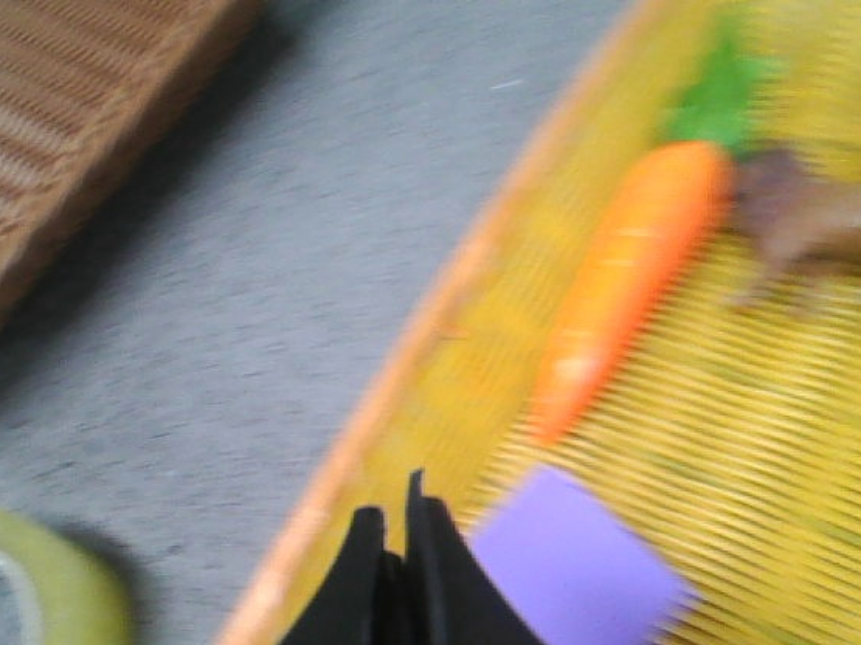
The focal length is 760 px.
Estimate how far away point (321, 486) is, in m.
0.259
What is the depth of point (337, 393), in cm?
34.6
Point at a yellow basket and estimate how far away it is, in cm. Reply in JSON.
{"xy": [408, 374], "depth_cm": 27.9}
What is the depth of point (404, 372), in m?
0.278
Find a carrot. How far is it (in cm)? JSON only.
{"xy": [624, 295], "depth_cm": 31.7}
